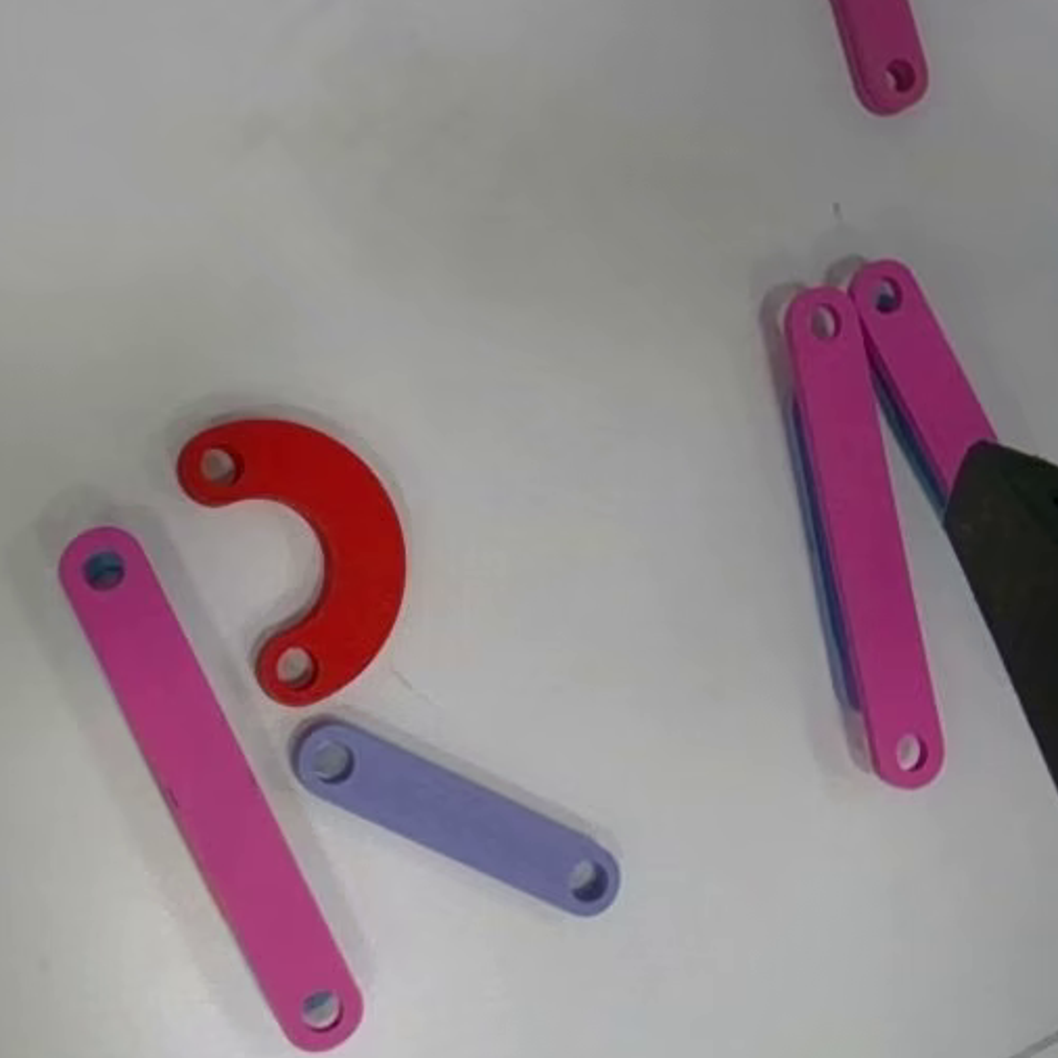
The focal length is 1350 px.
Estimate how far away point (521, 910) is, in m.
0.332
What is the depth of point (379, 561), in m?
0.321
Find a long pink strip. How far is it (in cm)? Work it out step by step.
Pixel: (822, 331)
Edges: (812, 288), (908, 787)
Size in pixels = sqrt((908 - 812)^2 + (787 - 288)^2) = 508 px
True size ≈ 13.2 cm
Distance = focal length * true size / size in pixels = 1350 * 13.2 / 508 = 35.1 cm
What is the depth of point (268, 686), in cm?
31.6
